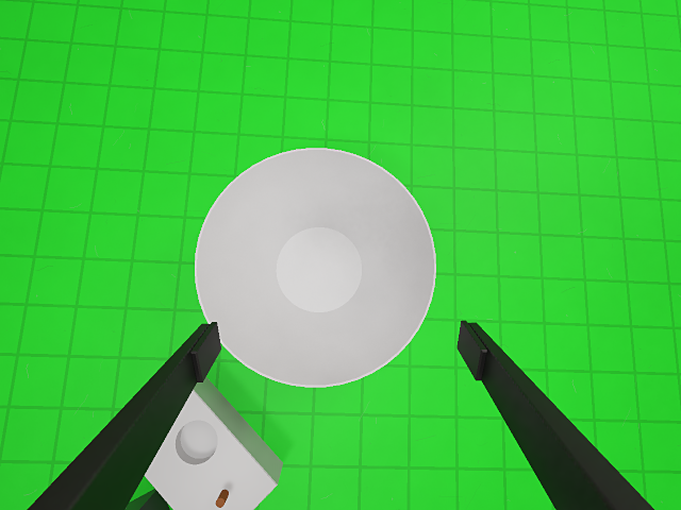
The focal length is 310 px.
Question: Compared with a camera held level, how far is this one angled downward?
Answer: about 82 deg

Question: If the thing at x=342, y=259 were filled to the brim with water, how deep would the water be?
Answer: about 0.046 m

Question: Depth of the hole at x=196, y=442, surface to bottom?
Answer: about 0.006 m

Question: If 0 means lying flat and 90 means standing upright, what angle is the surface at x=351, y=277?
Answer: about 0 deg

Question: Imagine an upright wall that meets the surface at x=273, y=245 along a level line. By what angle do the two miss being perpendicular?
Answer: about 51 deg

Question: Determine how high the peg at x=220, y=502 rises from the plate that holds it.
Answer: about 0.007 m

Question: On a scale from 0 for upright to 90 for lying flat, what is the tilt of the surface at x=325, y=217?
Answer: about 39 deg

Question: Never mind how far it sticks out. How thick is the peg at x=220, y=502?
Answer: about 0.005 m

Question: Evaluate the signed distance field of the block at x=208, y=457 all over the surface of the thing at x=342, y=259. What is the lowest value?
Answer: about 0.046 m

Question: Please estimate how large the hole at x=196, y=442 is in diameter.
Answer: about 0.023 m

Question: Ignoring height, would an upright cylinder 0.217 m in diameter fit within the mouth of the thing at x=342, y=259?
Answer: nope

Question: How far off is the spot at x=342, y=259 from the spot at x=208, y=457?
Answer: about 0.140 m

